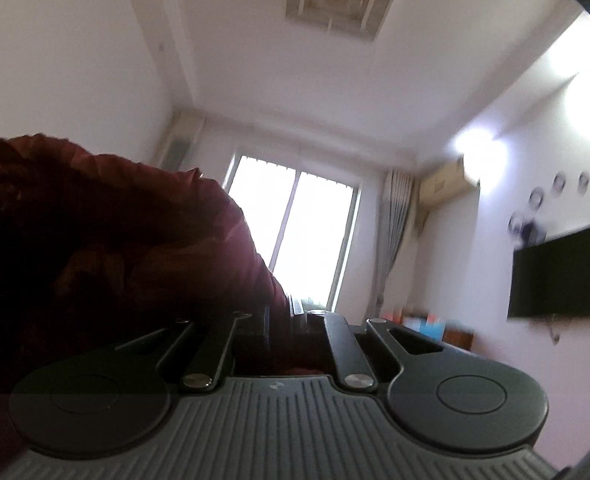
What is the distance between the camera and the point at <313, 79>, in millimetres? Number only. 1970
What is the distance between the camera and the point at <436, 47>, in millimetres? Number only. 1311
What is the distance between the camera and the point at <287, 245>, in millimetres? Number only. 2691
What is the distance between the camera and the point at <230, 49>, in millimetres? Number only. 1785
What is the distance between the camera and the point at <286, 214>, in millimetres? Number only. 2748
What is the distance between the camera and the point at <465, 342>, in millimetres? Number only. 1395
